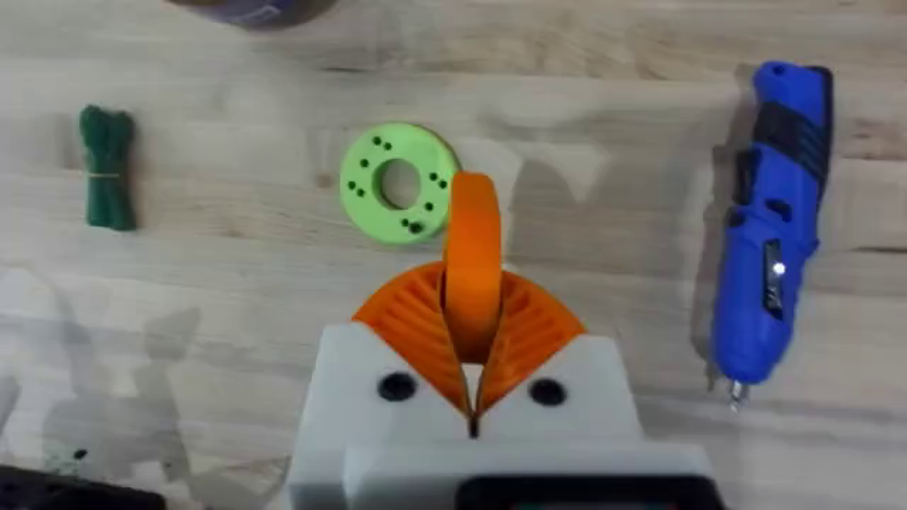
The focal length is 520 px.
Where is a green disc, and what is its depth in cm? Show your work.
Pixel: (394, 140)
Endpoints: (384, 241), (408, 126)
Apparent span = √((408 - 384)² + (241 - 126)²) = 117 px
Physical span ≈ 8.6 cm
Distance = focal length × physical span / apparent span = 520 × 8.6 / 117 = 38.2 cm
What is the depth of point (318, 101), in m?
0.400
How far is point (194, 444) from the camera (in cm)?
45.7
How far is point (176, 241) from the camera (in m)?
0.435
